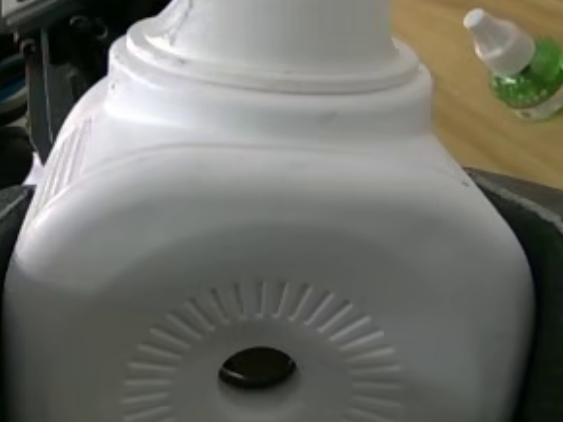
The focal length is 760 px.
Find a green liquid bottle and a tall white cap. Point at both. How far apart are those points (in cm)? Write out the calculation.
Green liquid bottle: pixel (534, 78), depth ≈ 42.1 cm
Tall white cap: pixel (503, 47), depth ≈ 41.6 cm
Difference in the image plane ≈ 2.6 cm
Depth difference = 42.1 − 41.6 = 0.5 cm
Straight-line distance = √(difference in the image plane² + depth difference²) = √(2.6² + 0.5²) = 2.6 cm
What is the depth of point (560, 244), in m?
0.076
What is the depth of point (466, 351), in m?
0.076
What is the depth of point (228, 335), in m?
0.077
